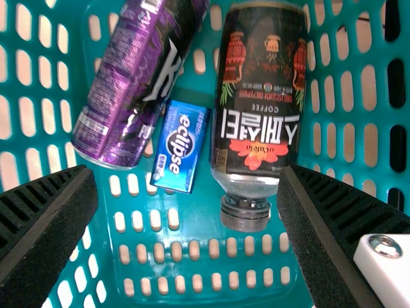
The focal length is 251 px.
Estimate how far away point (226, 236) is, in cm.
24.9
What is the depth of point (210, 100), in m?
0.227
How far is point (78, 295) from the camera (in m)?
0.202
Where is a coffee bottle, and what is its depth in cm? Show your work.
Position in the image: (259, 96)
Edge pixels: (212, 112), (299, 121)
Size in the image = √((299 - 212)² + (121 - 112)²) = 87 px
Real size ≈ 6.2 cm
Distance from the camera = focal length × real size / size in the image = 251 × 6.2 / 87 = 17.9 cm
